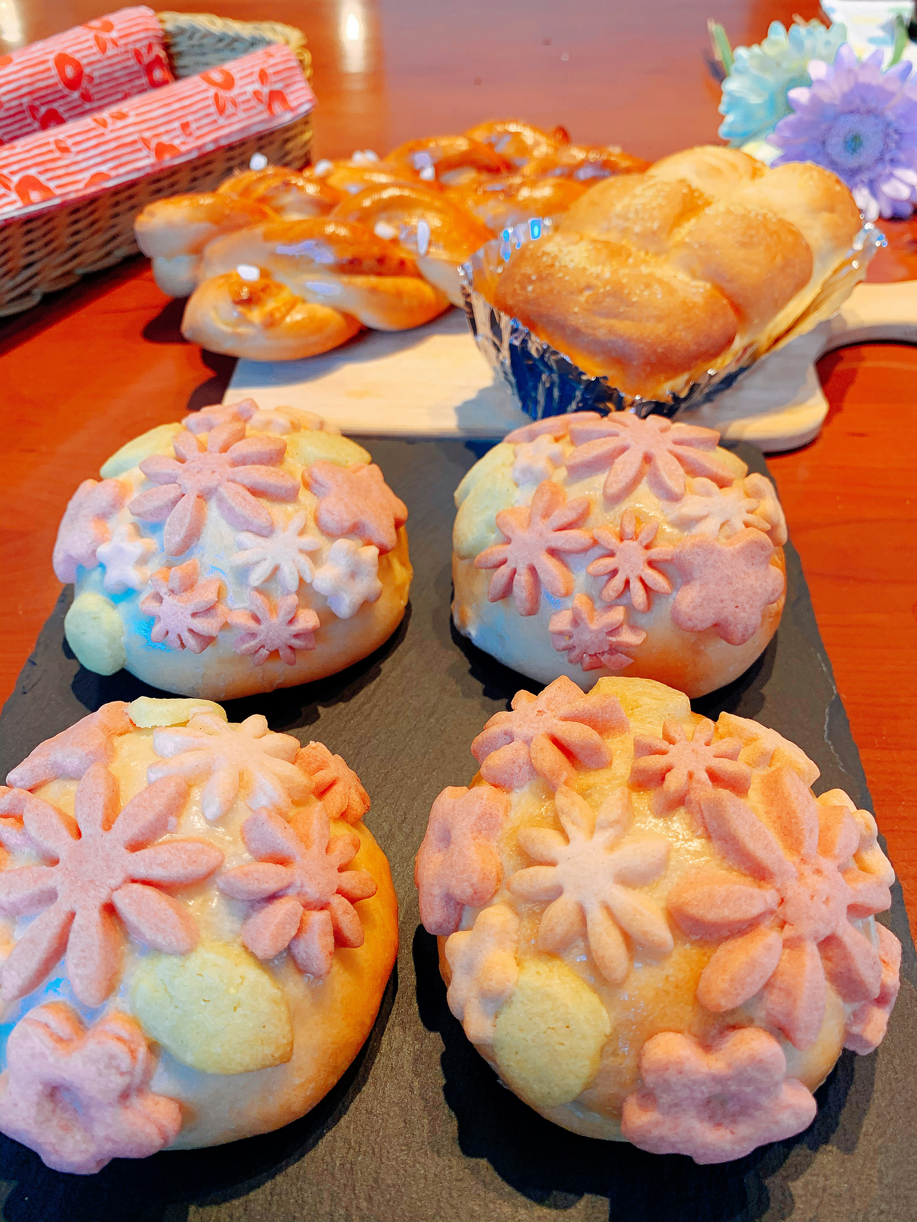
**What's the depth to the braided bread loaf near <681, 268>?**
36.8 centimeters

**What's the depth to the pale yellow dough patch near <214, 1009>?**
21.9 centimeters

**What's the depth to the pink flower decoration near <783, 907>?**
22.0 centimeters

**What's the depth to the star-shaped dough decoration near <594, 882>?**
22.3 centimeters

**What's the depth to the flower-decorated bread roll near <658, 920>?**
22.0 centimeters

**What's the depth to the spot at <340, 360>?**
45.1 centimeters

